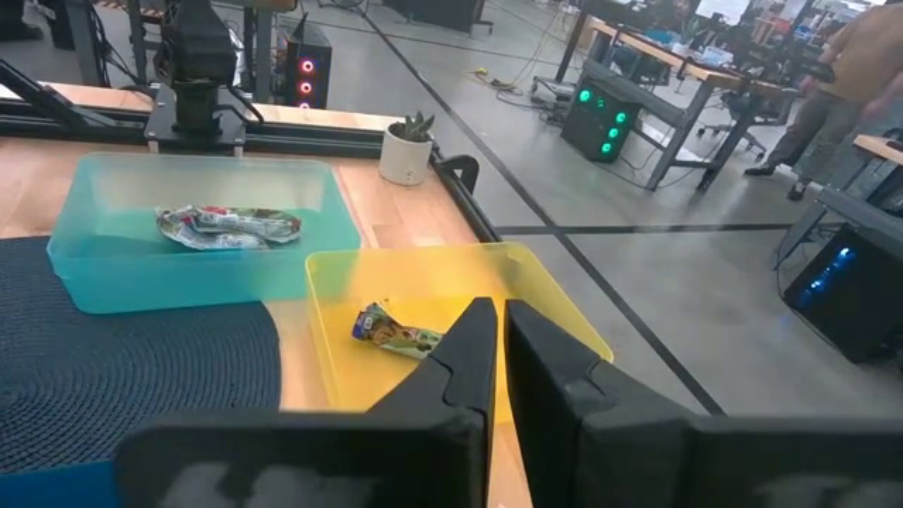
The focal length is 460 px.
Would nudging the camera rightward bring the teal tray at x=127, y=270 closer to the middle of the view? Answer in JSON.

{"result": "no"}

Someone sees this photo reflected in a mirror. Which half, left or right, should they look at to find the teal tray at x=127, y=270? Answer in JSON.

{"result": "right"}

